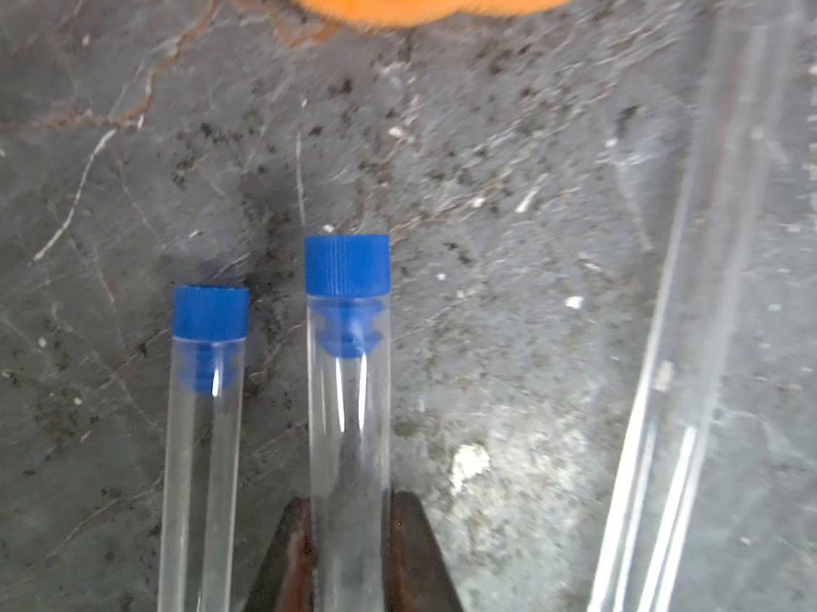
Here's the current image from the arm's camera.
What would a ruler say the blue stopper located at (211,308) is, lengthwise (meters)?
It comes to about 0.016 m.

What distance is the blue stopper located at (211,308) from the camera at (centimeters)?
10.4 cm from the camera.

